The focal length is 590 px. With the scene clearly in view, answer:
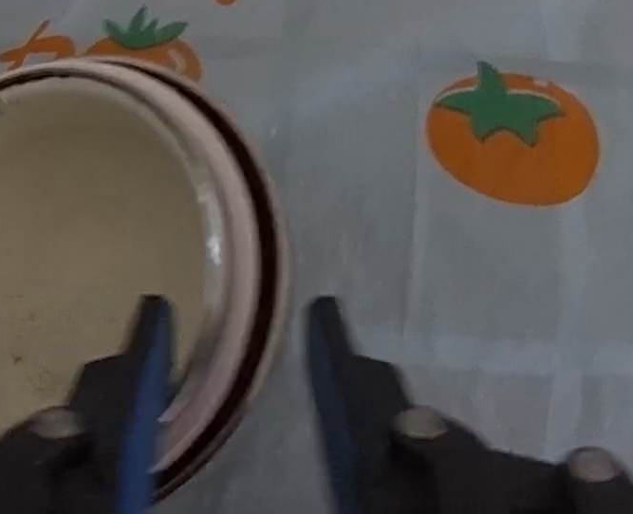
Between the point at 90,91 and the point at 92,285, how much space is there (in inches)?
2.17

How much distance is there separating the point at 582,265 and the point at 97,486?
16.2 cm

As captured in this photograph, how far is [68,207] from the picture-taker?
0.510 ft

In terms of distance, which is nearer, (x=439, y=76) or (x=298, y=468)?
(x=298, y=468)

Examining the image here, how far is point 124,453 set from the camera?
3.02 inches

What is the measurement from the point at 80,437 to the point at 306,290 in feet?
0.376

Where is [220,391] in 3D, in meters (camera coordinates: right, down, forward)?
(-0.019, 0.028, 0.119)

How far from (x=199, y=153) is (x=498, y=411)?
0.386 ft

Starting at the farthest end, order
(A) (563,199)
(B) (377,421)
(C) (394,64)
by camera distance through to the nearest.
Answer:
(C) (394,64) > (A) (563,199) > (B) (377,421)

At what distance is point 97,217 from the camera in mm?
155

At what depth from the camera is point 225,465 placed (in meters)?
0.172

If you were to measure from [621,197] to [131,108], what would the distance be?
0.534 feet

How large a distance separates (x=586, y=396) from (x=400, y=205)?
3.51 inches

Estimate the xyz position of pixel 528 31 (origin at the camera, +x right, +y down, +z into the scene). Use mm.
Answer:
(86, -85, 206)

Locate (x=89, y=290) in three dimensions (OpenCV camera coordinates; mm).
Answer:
(-64, 11, 156)

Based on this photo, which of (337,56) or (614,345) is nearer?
(614,345)

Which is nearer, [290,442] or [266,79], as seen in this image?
[290,442]

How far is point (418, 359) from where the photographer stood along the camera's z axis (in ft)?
0.579

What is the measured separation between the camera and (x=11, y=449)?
71 mm

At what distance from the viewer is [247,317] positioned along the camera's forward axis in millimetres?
119

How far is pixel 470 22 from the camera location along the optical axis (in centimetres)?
20.9

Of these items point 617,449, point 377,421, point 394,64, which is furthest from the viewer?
point 394,64

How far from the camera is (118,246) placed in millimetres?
154
